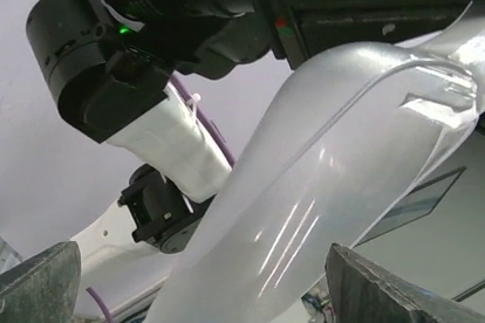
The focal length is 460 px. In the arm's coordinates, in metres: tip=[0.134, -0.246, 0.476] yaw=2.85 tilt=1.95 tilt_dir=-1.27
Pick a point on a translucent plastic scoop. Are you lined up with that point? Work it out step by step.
Translucent plastic scoop: pixel (369, 117)
Going straight down, the gripper lands at: (203, 254)
Offset right in the image ≈ -0.006 m, ignoring height (the point only appears right of the landing spot because of the viewpoint)
Offset up in the image ≈ 0.001 m
Image right, in the arm's axes = (cos(yaw), sin(yaw)) = (cos(2.85), sin(2.85)) = (-0.958, 0.287)
Image up, in the arm's axes = (-sin(yaw), cos(yaw)) = (-0.287, -0.958)
Move = offset right * image right + offset up * image up = -0.006 * (-0.958, 0.287) + 0.001 * (-0.287, -0.958) = (0.005, -0.003) m
Goal = tip + move = (0.134, -0.246) + (0.005, -0.003) = (0.139, -0.249) m
Distance to move = sqrt(0.005^2 + (-0.003)^2) = 0.006 m
Lined up (within 0.02 m)? 0.006 < 0.02, so yes
